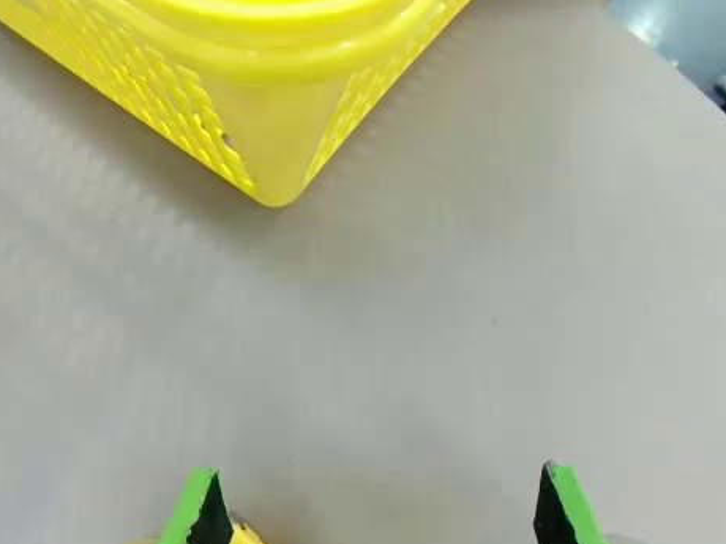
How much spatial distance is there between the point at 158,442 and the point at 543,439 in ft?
0.585

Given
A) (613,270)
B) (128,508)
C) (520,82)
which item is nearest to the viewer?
(128,508)

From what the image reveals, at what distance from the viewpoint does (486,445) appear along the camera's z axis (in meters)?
0.253

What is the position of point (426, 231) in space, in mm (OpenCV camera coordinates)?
(31, -20, 274)

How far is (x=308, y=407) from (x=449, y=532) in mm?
86

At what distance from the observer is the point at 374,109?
0.287 meters

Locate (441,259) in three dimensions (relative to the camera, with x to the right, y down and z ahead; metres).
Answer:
(0.037, -0.006, 0.272)

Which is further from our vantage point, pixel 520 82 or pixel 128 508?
pixel 520 82

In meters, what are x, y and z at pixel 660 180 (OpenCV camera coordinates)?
(0.171, -0.055, 0.300)

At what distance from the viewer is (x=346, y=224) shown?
27.0cm

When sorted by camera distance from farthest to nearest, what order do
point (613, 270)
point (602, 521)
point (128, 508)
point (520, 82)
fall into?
point (520, 82) → point (613, 270) → point (602, 521) → point (128, 508)

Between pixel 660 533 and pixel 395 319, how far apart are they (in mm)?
182

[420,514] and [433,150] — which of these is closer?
[420,514]

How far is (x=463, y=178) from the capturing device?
28.3 centimetres

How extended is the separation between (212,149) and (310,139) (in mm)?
54

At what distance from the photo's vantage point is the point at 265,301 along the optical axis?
0.844 feet

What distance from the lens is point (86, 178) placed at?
0.857ft

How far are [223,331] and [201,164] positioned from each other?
0.083m

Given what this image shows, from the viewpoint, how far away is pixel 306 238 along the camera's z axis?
10.50 inches

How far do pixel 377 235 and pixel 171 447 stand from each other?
13.6 cm

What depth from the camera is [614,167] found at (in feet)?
0.976

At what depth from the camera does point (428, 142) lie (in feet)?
0.939

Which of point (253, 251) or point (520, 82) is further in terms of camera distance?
point (520, 82)
